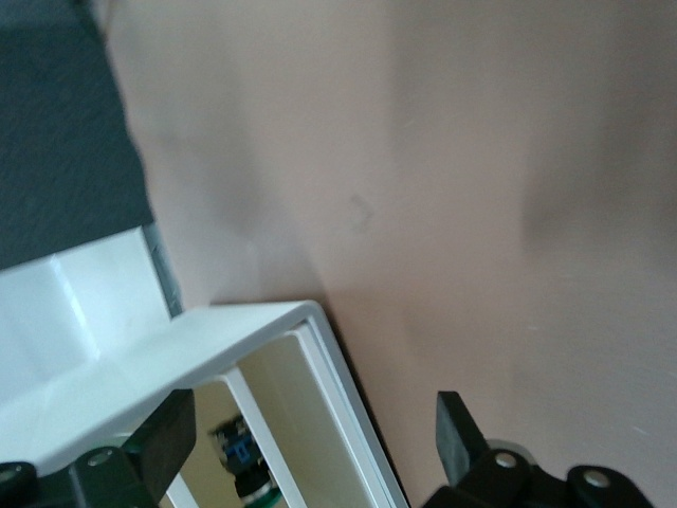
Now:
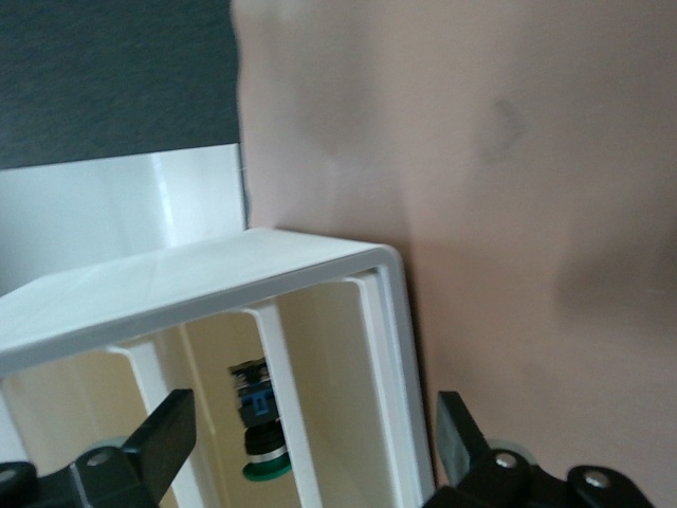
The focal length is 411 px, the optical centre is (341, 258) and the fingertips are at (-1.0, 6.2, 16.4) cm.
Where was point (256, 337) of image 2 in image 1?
[229, 398]
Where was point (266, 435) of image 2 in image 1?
[252, 476]
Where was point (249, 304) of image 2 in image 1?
[218, 371]
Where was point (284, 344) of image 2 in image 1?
[251, 396]
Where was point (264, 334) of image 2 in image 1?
[235, 393]
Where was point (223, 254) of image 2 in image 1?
[175, 338]
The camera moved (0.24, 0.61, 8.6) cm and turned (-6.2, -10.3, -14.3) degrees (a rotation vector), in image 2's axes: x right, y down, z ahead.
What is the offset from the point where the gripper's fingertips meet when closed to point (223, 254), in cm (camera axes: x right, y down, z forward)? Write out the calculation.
Same point in image 1: (175, 338)
Lens distortion: small
Corrected for the turn = (175, 338) rotated by (6.2, 10.3, 14.3) degrees = (248, 258)
Shift in x = 248 - 223 = 25 px
Pixels from centre = 248 - 341 = -93 px
Depth = (focal length * move right - pixels from centre * move ahead) / shift = (411 * 0.24 - (-93) * 8.6) / 25 = (98.64 - (-799.8)) / 25 = 898.44 / 25 = 35.9 cm
Right of the camera = (x - centre x) * depth / focal length = (223 - 341) * 35.9 / 411 = -10.3 cm
Down from the camera = (y - centre y) * depth / focal length = (254 - 258) * 35.9 / 411 = -0.3 cm
Offset = (right, down, depth) - fingertips = (-10.3, -0.3, 35.9) - (-1.0, 6.2, 16.4) = (-9.3, -6.5, 19.5) cm
Between the fingers? no
